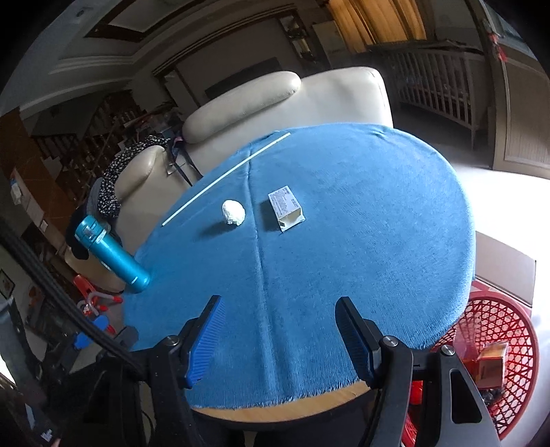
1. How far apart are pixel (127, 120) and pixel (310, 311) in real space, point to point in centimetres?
Roughly 476.3 cm.
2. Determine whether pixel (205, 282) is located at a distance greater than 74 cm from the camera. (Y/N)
N.
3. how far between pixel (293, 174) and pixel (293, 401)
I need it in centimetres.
Roughly 44.7 cm.
